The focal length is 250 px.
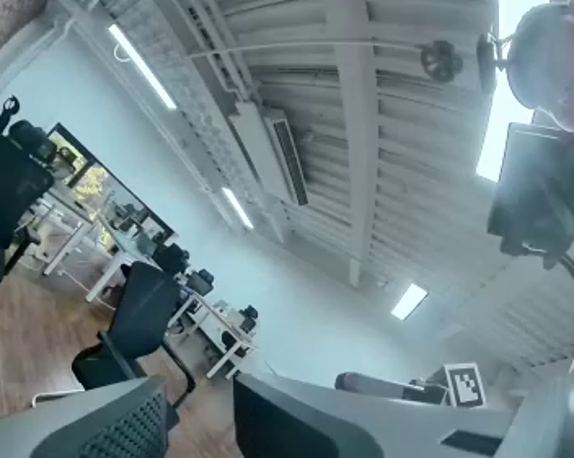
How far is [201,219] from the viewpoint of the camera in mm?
5672

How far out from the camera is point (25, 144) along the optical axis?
2.939 feet

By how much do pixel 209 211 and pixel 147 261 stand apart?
10.654 ft

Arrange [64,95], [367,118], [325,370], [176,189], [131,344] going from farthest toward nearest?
[176,189] > [325,370] > [64,95] > [367,118] > [131,344]

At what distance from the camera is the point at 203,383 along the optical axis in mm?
2779

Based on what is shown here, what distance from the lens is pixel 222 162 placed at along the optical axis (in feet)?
15.691

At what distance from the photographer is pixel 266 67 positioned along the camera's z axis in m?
2.253

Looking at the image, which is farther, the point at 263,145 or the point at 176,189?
the point at 176,189

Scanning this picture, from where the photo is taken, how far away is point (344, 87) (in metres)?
1.736

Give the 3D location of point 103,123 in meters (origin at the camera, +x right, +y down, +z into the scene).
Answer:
(-2.749, -1.796, 3.014)

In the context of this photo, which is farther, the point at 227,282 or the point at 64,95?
the point at 227,282

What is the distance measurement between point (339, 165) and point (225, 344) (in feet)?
11.414

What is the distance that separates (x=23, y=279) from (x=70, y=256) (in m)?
1.455

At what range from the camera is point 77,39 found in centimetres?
218.6

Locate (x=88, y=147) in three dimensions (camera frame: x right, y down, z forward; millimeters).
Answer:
(-3003, -1405, 2958)

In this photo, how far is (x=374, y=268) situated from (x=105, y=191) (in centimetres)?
499.8

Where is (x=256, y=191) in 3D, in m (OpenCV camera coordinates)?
(-0.487, -0.634, 4.145)

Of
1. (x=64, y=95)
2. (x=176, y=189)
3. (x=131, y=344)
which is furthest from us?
(x=176, y=189)

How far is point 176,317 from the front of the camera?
364.9 centimetres

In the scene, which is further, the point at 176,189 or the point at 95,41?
the point at 176,189

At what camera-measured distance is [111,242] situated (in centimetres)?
400.2

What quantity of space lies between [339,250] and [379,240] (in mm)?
1170

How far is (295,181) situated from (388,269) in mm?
2148
